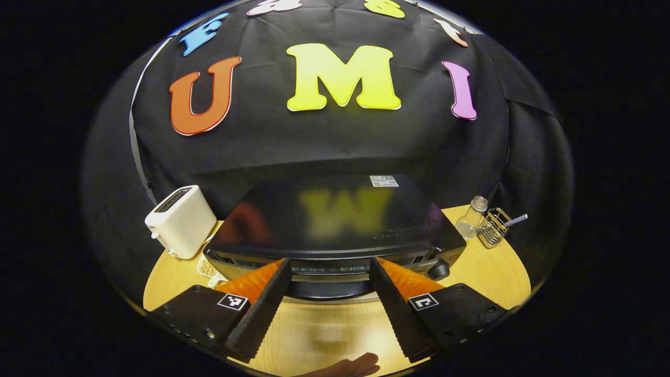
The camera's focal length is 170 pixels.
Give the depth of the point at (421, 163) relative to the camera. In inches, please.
19.8
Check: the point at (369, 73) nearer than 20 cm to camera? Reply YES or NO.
NO.
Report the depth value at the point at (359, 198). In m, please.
0.243
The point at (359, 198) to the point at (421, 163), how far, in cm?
38.6
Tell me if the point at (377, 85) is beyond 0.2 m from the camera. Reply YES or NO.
YES.
